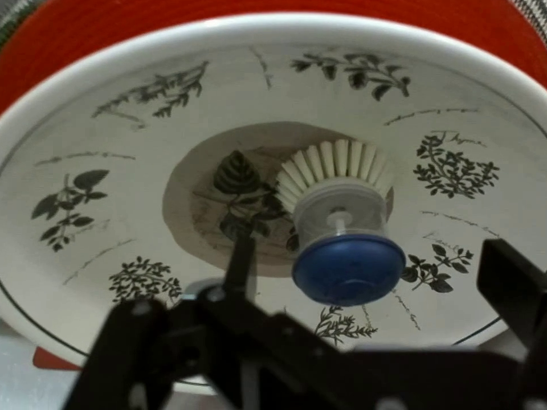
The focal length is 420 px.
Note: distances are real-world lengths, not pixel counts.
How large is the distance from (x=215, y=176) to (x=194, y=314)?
0.474 feet

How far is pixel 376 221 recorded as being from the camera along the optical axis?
210mm

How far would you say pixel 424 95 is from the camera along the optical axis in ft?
0.62

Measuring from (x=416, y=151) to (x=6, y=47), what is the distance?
0.699 feet

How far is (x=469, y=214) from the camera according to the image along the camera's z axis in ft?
0.85

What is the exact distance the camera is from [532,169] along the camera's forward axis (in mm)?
195

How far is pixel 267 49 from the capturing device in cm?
15.1

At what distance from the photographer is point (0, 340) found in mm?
416

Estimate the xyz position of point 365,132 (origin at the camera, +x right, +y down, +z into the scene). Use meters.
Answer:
(0.050, -0.039, 0.225)

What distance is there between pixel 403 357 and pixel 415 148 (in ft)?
0.53

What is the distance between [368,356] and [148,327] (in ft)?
0.17

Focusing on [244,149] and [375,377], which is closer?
[375,377]

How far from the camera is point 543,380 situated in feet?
0.24

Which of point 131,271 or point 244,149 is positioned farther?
point 131,271

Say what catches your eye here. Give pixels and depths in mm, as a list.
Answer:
- salt shaker [347,251]: 193 mm
- bowl [56,227]: 245 mm

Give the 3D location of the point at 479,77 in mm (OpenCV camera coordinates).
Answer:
(69, -43, 138)

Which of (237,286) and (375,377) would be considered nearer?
(375,377)

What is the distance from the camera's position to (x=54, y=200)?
0.754ft
